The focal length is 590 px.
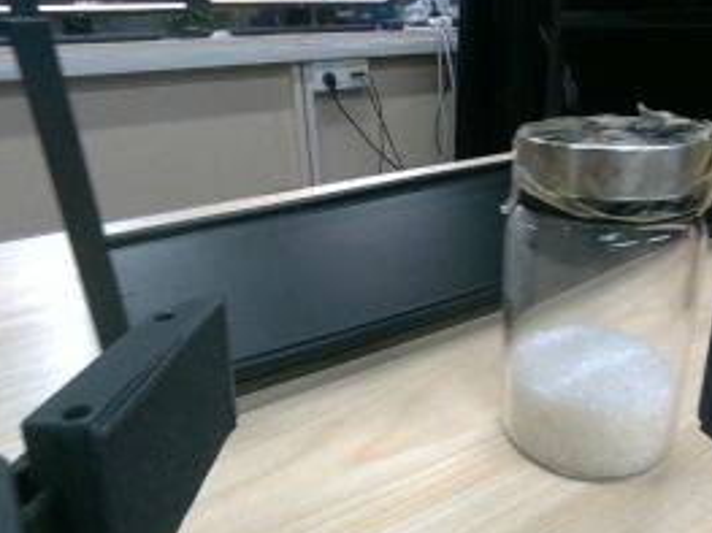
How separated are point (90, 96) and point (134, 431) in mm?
1510

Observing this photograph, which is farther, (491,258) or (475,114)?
(475,114)

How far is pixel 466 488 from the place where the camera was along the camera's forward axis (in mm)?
195

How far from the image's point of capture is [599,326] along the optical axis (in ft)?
0.564

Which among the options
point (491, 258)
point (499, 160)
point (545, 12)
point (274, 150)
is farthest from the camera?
point (274, 150)

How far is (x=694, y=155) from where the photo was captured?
0.154m

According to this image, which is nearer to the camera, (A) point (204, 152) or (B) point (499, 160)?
(B) point (499, 160)

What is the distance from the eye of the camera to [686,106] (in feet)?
3.625

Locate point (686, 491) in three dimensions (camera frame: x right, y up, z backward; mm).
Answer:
(110, -75, -183)

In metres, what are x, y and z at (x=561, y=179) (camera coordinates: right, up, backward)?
(0.059, 0.025, -0.164)

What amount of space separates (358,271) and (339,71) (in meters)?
1.356

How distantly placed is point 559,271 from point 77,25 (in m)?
1.955

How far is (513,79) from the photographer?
1.397 meters

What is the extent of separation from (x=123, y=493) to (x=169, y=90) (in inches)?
60.24

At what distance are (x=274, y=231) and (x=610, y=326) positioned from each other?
1.006 feet

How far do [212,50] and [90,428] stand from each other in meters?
1.520

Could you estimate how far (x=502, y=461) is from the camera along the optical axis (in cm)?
20.5

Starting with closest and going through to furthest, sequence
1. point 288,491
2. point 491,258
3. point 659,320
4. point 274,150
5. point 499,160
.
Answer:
point 659,320, point 288,491, point 491,258, point 499,160, point 274,150

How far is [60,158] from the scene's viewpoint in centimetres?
20.3

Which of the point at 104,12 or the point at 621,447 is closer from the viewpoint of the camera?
the point at 621,447

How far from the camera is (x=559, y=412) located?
0.616 ft

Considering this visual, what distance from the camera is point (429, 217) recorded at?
0.452 meters

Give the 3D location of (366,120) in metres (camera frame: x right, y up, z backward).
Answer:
(0.035, 0.417, -1.700)
